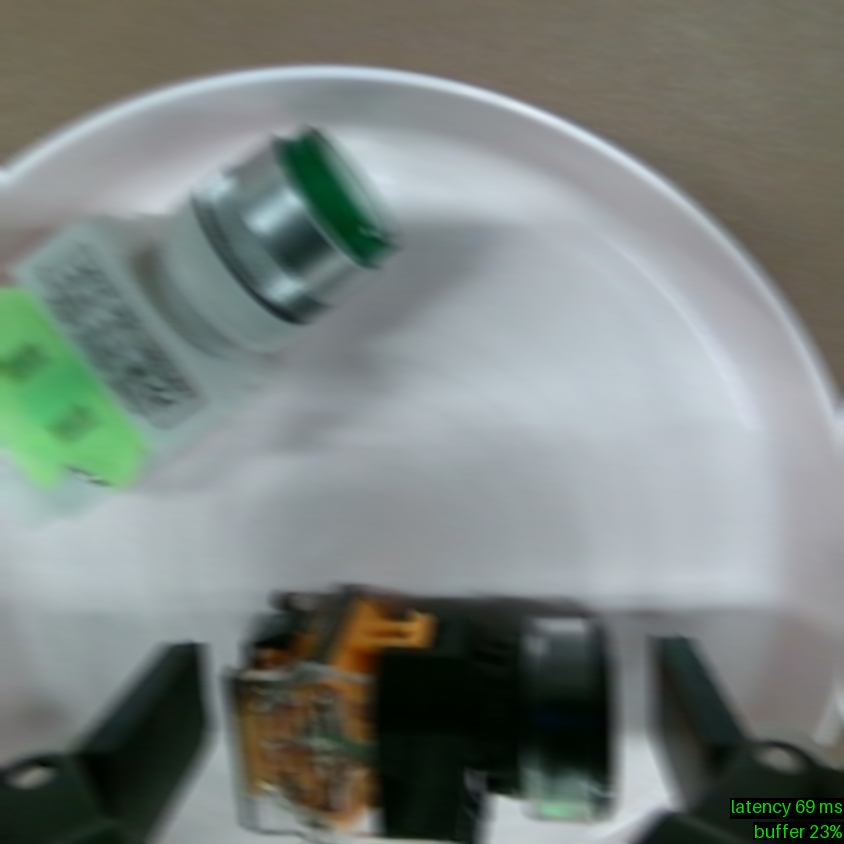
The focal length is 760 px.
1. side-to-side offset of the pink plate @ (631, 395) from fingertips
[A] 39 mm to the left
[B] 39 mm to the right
B
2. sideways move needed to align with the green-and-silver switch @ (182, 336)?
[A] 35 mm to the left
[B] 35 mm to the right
A
